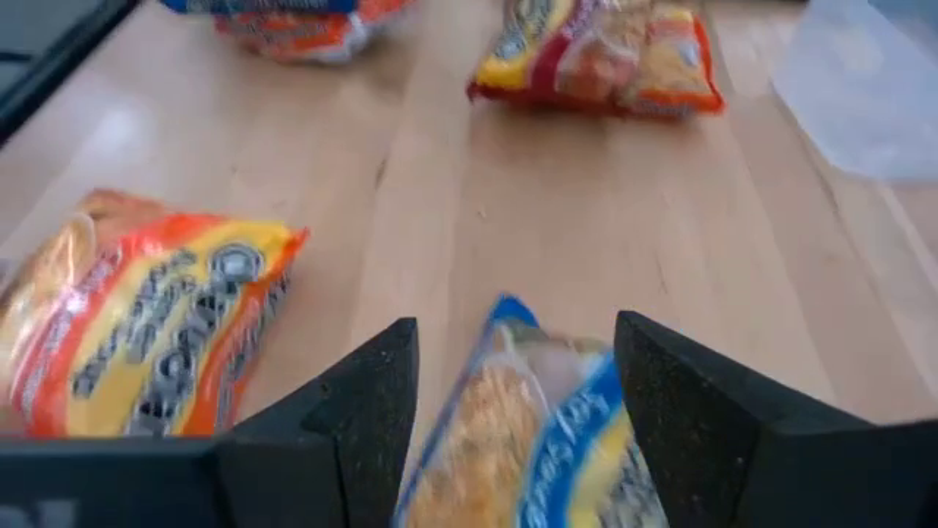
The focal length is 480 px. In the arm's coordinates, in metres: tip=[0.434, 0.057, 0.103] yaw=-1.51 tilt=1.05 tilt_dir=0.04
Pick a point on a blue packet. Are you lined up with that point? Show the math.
Blue packet: pixel (532, 461)
Where the gripper would land, going straight down: (489, 458)
Error right in the picture: about 0.015 m
Error up in the picture: about -0.002 m
Picture right, in the arm's axes = (cos(yaw), sin(yaw)) = (cos(-1.51), sin(-1.51)) = (0.061, -0.998)
Picture up, in the arm's axes = (-sin(yaw), cos(yaw)) = (0.998, 0.061)
Move = error right * picture right + error up * picture up = 0.015 * (0.061, -0.998) + (-0.002) * (0.998, 0.061) = (-0.001, -0.015) m
Goal = tip + move = (0.434, 0.057) + (-0.001, -0.015) = (0.433, 0.042) m
Length of the move = sqrt((-0.001)^2 + (-0.015)^2) = 0.015 m
Lined up (within 0.02 m)? 0.015 < 0.02, so yes
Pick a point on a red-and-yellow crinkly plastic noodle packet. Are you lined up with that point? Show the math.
Red-and-yellow crinkly plastic noodle packet: pixel (141, 298)
Where the gripper would land, going straight down: (489, 458)
Error right in the picture: about -0.134 m
Error up in the picture: about 0.049 m
Picture right, in the arm's axes = (cos(yaw), sin(yaw)) = (cos(-1.51), sin(-1.51)) = (0.061, -0.998)
Picture up, in the arm's axes = (-sin(yaw), cos(yaw)) = (0.998, 0.061)
Move = error right * picture right + error up * picture up = -0.134 * (0.061, -0.998) + 0.049 * (0.998, 0.061) = (0.041, 0.137) m
Goal = tip + move = (0.434, 0.057) + (0.041, 0.137) = (0.475, 0.194) m
Length of the move = sqrt(0.041^2 + 0.137^2) = 0.143 m
Lined up (within 0.02 m)? 0.143 >= 0.02, so no
